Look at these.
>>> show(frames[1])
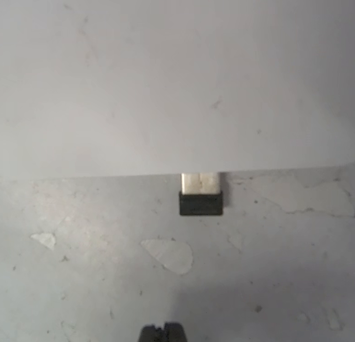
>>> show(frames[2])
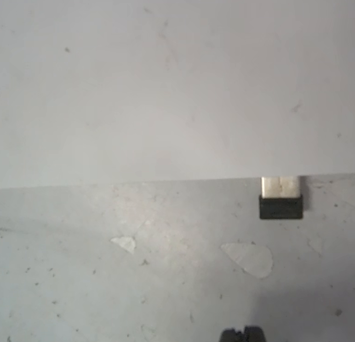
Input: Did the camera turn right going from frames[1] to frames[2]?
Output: no
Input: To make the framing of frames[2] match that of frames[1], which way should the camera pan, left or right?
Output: right
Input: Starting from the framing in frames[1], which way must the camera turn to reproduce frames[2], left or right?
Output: left
